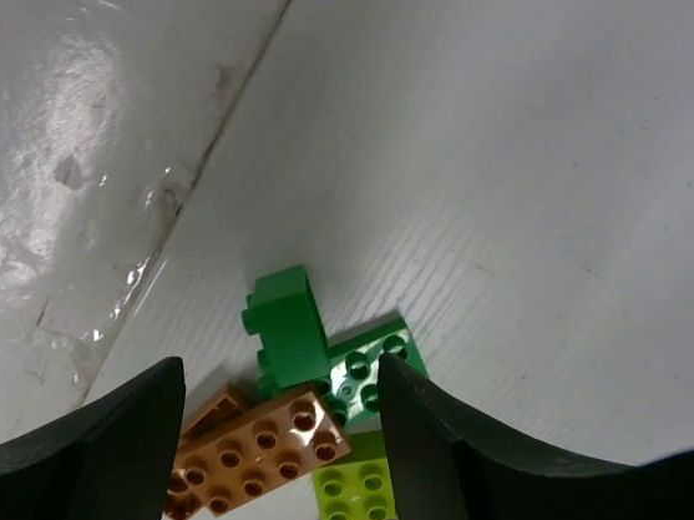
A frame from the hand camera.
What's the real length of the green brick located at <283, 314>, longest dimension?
4.0 cm

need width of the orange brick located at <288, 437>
3.2 cm

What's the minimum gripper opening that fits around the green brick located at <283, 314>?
2.0 cm

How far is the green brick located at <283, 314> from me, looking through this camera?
16.1 cm

